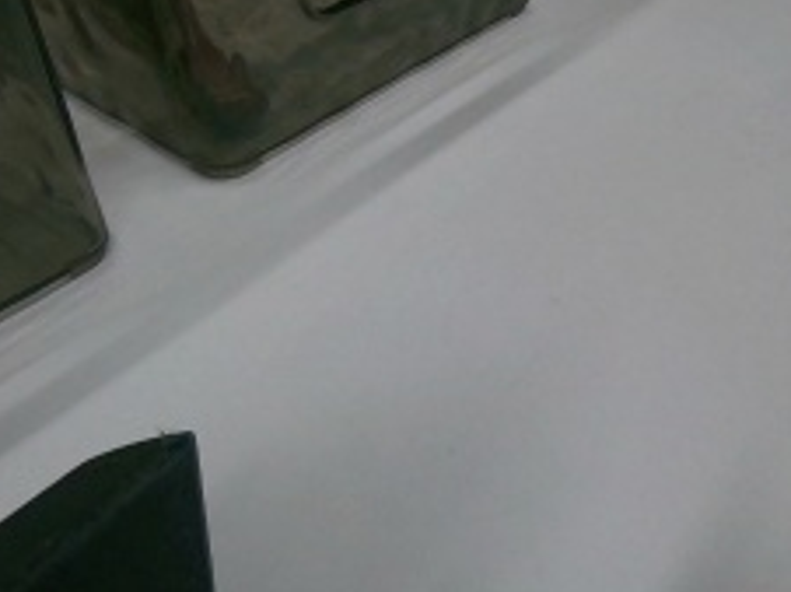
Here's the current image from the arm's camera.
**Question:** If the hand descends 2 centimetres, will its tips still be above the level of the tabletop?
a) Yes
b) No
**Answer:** a

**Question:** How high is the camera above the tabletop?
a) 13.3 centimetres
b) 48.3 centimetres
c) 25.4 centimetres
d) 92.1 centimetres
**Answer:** a

